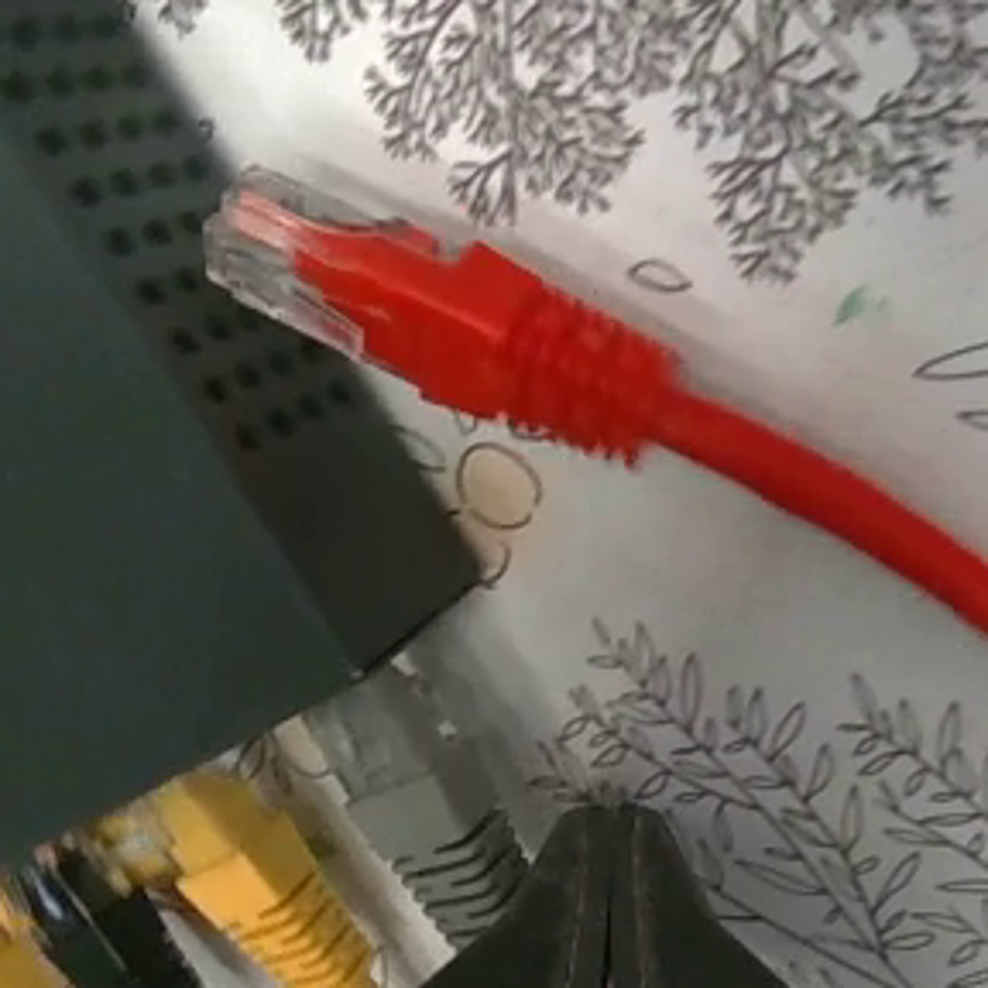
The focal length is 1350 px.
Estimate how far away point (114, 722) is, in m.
0.132
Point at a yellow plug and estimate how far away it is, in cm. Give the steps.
Pixel: (255, 883)
Edge pixels: (234, 938), (314, 858)
Span in pixels = sqrt((314 - 234)^2 + (938 - 858)^2) = 113 px
Real span ≈ 1.3 cm
Depth = focal length * real span / span in pixels = 1350 * 1.3 / 113 = 15.5 cm
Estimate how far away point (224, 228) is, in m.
0.117
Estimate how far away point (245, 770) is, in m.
0.160
